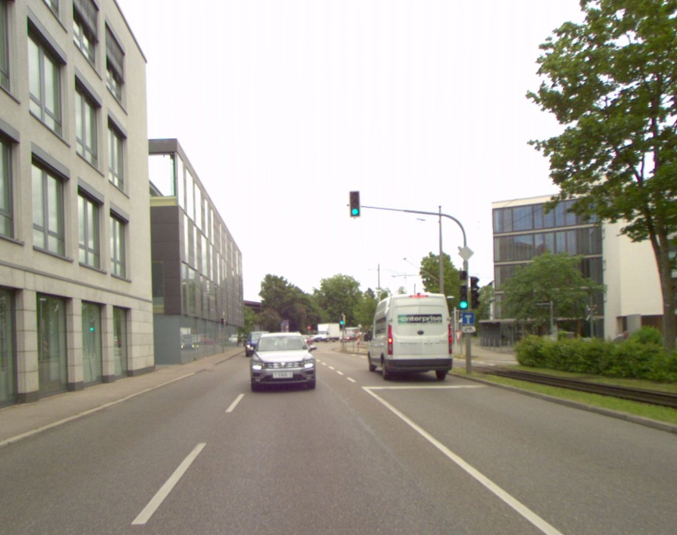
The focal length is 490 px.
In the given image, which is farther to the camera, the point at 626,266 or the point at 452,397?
the point at 626,266

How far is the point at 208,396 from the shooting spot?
13.1 metres

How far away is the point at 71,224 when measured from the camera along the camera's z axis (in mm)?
13976

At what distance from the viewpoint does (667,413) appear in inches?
404

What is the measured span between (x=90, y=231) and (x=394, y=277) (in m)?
24.3

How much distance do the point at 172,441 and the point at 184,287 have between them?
22.3m

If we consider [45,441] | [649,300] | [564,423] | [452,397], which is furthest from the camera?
[649,300]

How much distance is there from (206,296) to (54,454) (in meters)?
30.1

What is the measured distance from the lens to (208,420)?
9.37m

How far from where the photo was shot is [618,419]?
29.0 feet

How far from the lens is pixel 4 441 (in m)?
7.29

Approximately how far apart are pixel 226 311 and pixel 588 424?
125ft

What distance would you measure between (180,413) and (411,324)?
7.38 m

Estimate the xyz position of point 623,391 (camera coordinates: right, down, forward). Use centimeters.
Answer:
(776, 350, 1392)

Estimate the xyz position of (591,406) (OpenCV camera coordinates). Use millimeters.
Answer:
(5271, 2976, 10558)

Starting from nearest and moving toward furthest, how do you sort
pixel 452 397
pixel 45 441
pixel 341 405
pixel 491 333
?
pixel 45 441 → pixel 341 405 → pixel 452 397 → pixel 491 333

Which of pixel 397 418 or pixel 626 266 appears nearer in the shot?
pixel 397 418

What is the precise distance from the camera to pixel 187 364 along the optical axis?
2831cm

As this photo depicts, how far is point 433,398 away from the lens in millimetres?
12270

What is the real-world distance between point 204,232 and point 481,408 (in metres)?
29.9

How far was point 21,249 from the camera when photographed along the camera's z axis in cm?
1113

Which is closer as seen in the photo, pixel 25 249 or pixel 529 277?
pixel 25 249

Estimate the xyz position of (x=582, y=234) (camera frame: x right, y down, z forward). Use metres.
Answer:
(21.16, -2.47, 46.34)
